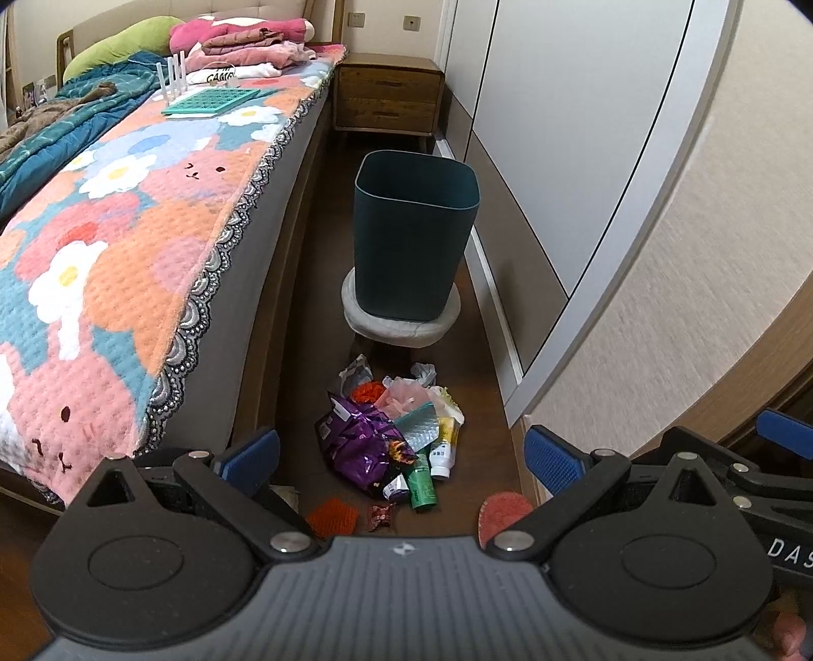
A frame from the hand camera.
The physical width of the teal trash bin comes out to 19.8 cm.
The real-world distance between the teal trash bin @ [396, 260] and the purple wrapper @ [354, 434] is approximately 32.9 cm.
